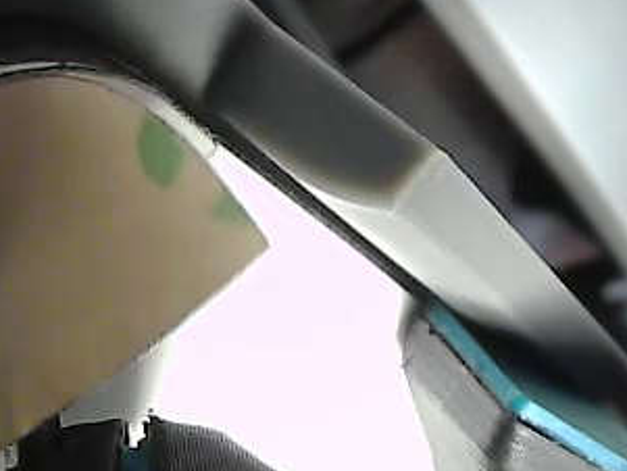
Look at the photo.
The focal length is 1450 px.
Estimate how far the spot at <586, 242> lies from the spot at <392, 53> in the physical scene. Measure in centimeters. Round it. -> 14 centimeters
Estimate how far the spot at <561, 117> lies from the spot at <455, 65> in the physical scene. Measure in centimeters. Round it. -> 6 centimeters
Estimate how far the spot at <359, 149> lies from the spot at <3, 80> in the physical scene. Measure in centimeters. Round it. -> 3 centimeters
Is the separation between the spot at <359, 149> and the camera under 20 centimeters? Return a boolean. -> true
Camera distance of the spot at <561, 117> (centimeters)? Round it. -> 37 centimeters
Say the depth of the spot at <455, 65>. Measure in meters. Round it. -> 0.32 meters
